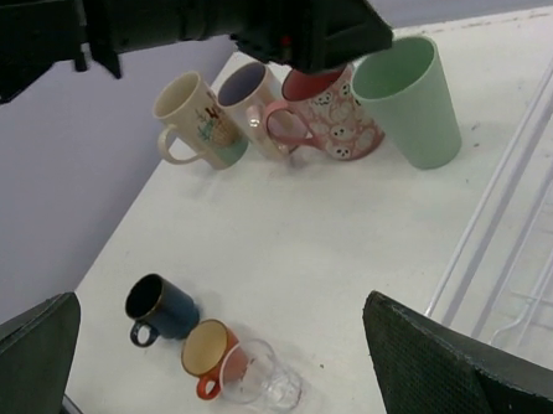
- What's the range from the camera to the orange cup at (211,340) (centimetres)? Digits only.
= 52.8
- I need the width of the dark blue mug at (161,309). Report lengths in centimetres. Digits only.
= 8.3
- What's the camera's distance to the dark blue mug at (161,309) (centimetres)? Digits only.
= 58.1
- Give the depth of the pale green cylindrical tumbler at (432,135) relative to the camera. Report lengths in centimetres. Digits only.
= 49.6
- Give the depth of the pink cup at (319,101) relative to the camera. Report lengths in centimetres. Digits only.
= 54.8
